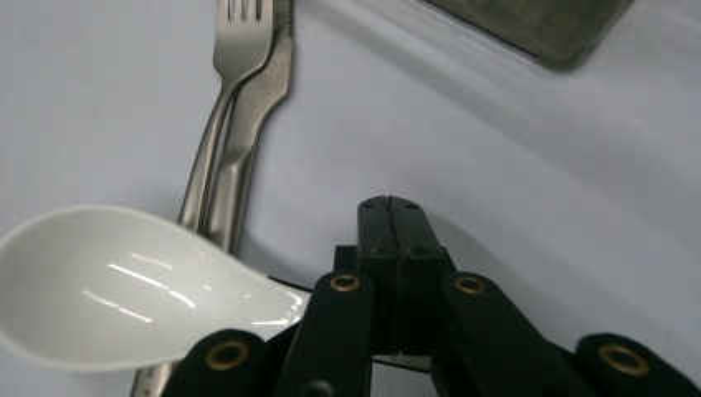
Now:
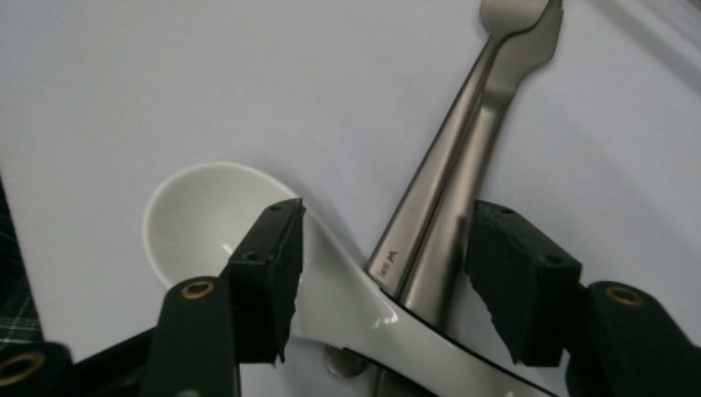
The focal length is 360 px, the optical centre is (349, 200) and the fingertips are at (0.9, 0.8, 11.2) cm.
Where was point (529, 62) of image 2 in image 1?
[271, 99]
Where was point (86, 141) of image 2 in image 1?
out of view
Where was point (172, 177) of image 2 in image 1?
out of view
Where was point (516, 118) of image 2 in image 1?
[266, 161]
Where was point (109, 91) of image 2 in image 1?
out of view
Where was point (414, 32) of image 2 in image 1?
[159, 102]
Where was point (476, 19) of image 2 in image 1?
[217, 69]
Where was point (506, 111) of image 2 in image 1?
[253, 159]
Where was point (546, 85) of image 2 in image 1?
[293, 117]
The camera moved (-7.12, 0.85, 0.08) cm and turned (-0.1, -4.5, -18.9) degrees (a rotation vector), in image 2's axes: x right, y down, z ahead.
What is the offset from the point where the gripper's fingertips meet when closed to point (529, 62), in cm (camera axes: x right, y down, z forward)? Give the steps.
Same point in image 1: (271, 99)
Lens distortion: small
Corrected for the turn = (271, 99) rotated by (0.1, 4.5, 18.9) degrees = (336, 84)
Shift in x = 336 - 529 = -193 px
Pixels from centre = 336 - 349 = -13 px
Depth = (focal length × move right - pixels from centre × move ahead) / shift = (360 × (-7.12) - (-13) × 0.08) / (-193) = (-2563.2 - (-1.04)) / (-193) = -2562.16 / (-193) = 13.3 cm
Right of the camera = (x - centre x) × depth / focal length = (529 - 349) × 13.3 / 360 = 6.7 cm
Down from the camera = (y - centre y) × depth / focal length = (62 - 200) × 13.3 / 360 = -5.1 cm
Offset = (right, down, depth) - fingertips = (6.7, -5.1, 13.3) - (0.9, 0.8, 11.2) = (5.8, -5.9, 2.1) cm
Would the fingertips close on that exact spot? no
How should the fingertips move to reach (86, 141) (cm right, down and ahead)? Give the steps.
Same point in image 1: out of view, so can't triangulate
Depth by eye ≈ 13.5 cm
Right of the camera = (x - centre x) × depth / focal length = (86 - 349) × 13.5 / 360 = -9.9 cm
Down from the camera = (y - centre y) × depth / focal length = (141 - 200) × 13.5 / 360 = -2.2 cm
Offset = (right, down, depth) - fingertips = (-9.9, -2.2, 13.5) - (0.9, 0.8, 11.2) = (-10.8, -3.0, 2.3) cm
Would the fingertips close on that exact spot? no
